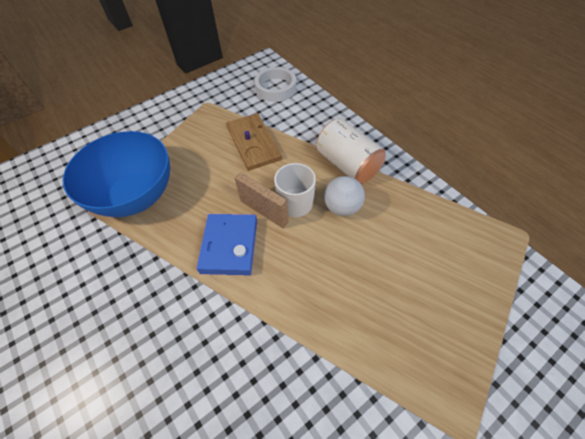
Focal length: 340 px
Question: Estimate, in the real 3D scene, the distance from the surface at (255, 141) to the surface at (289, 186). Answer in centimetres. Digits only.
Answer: 13.5

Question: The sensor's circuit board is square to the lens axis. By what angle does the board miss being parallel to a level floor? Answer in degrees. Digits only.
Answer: 33

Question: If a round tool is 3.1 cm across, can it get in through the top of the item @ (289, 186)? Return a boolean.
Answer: True

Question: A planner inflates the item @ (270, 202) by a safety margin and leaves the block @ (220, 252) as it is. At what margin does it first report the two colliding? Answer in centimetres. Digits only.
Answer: 1.4

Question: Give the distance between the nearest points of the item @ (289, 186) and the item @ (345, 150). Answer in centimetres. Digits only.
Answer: 6.4

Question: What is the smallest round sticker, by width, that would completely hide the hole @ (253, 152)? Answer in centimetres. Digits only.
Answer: 3.3

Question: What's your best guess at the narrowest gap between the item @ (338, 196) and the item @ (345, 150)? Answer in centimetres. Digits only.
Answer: 1.0

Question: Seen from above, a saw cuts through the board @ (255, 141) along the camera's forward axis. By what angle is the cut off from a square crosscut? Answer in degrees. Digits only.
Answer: 67

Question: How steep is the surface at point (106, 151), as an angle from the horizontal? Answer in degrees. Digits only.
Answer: 71

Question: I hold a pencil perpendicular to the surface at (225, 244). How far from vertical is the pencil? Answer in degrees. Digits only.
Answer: 0

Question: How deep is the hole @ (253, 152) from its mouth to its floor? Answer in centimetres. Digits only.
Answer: 0.4

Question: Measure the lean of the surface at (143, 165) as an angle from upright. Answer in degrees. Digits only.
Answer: 42

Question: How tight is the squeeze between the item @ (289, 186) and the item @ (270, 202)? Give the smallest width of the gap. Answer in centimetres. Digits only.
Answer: 0.7

